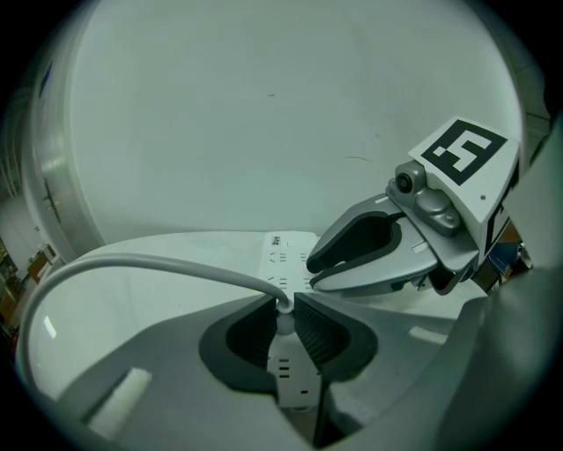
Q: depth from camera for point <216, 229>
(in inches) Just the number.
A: 11.1
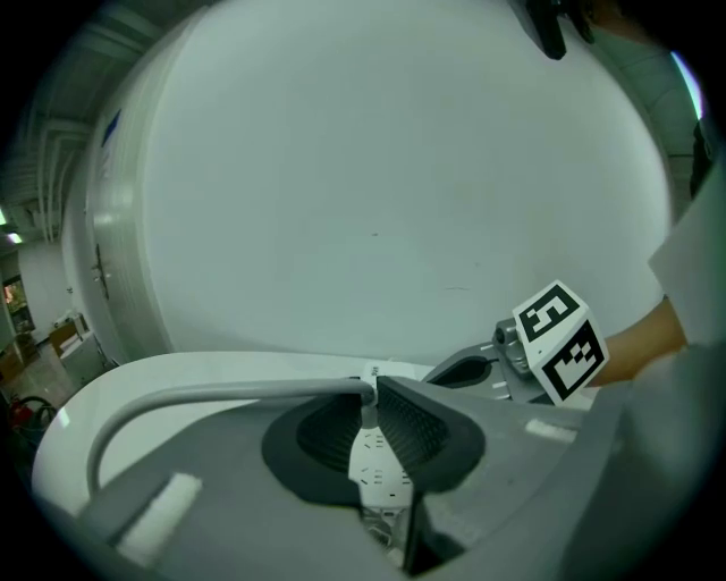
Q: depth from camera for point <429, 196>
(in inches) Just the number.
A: 10.0
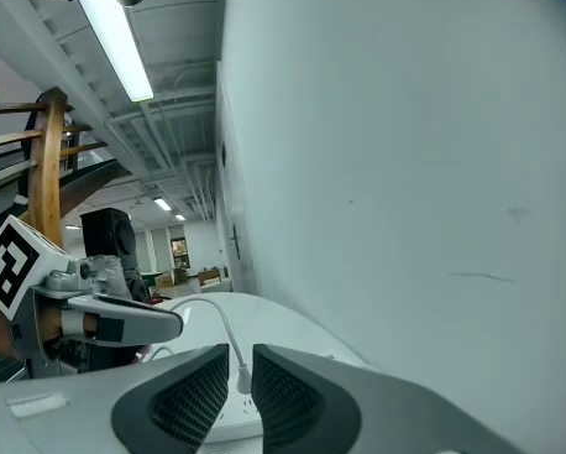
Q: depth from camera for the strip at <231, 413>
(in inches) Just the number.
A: 5.9
